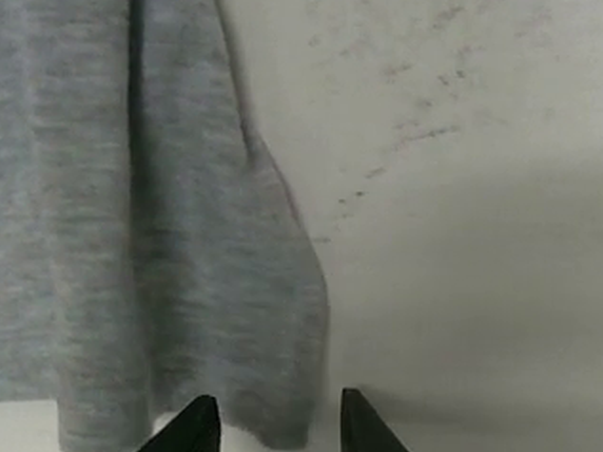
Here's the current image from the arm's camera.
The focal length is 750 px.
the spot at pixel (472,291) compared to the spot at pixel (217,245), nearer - the spot at pixel (472,291)
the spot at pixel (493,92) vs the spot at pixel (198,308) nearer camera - the spot at pixel (493,92)
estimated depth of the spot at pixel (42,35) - 5.8 in
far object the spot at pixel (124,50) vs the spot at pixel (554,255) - the spot at pixel (124,50)
